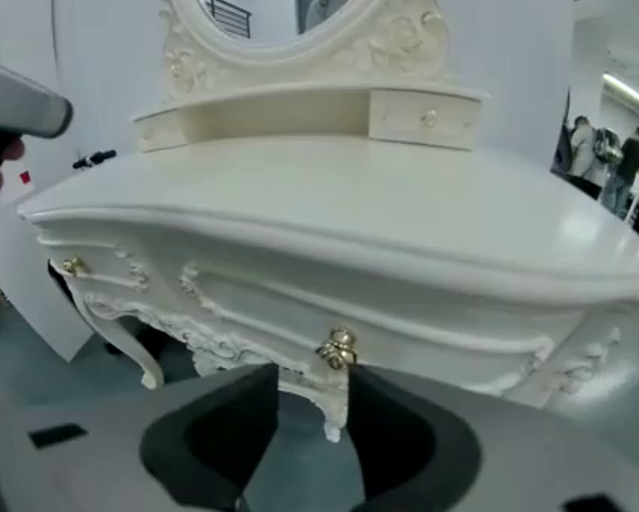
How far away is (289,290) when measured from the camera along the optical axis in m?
0.141

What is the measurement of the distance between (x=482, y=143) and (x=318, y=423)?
884 millimetres

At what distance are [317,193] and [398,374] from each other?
112 millimetres

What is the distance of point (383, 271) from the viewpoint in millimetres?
98

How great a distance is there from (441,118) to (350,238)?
30.8 cm

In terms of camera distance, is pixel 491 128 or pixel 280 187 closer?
pixel 280 187

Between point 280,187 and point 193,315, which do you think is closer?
point 280,187

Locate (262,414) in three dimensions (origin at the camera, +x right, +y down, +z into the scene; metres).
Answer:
(-0.023, 0.065, 0.082)

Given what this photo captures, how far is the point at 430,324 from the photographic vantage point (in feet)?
0.377

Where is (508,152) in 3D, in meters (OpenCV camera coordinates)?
(0.394, -0.213, 0.370)

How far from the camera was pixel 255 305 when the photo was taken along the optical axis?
18.2 cm

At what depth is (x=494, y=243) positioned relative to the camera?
0.308 feet

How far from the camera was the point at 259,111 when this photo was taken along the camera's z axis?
16.52 inches

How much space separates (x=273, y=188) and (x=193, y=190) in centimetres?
6.8

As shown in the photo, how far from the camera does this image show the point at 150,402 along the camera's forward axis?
0.053m

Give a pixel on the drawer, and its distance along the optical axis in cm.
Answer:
(283,299), 15.9 cm

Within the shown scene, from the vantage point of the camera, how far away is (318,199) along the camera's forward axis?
13.6 centimetres

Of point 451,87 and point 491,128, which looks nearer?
point 451,87
